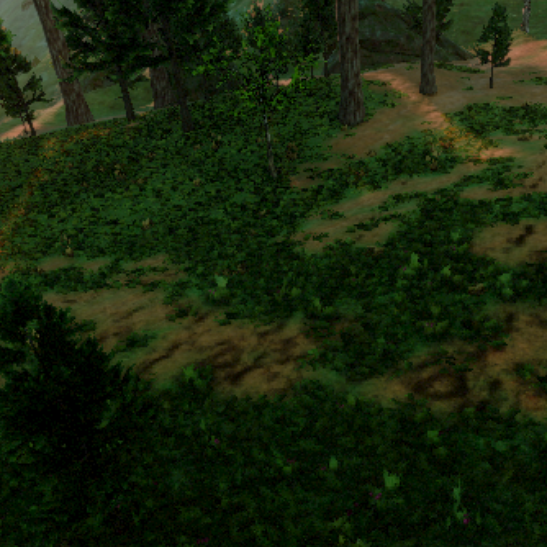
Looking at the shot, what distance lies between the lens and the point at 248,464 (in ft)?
24.3

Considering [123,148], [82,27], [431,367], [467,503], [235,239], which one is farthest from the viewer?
[82,27]

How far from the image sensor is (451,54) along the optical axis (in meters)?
40.4

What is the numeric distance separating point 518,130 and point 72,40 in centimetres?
2231

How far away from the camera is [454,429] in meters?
7.53

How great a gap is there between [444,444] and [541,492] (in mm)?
1384

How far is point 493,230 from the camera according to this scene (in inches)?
544

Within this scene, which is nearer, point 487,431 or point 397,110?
point 487,431

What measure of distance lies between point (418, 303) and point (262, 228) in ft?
27.7

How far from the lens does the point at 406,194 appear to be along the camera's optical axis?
61.0 feet

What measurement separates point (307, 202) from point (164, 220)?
5.42 metres

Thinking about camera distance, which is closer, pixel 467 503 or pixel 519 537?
pixel 519 537

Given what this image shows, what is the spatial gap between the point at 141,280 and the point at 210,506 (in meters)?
9.86

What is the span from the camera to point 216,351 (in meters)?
10.8

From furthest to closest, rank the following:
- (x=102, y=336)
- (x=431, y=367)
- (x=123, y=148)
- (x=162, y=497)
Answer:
(x=123, y=148) > (x=102, y=336) > (x=431, y=367) > (x=162, y=497)

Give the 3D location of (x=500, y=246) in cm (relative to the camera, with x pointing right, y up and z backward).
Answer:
(529, 50, -1286)

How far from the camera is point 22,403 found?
506 centimetres

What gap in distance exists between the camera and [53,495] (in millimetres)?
7392

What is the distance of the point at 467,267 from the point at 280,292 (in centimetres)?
415

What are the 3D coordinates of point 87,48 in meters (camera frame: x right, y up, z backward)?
(-10.16, 11.81, -30.84)

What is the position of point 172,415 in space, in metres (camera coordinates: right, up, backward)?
(-1.79, -2.54, -8.92)

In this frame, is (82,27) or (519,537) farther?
(82,27)

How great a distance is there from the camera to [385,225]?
623 inches
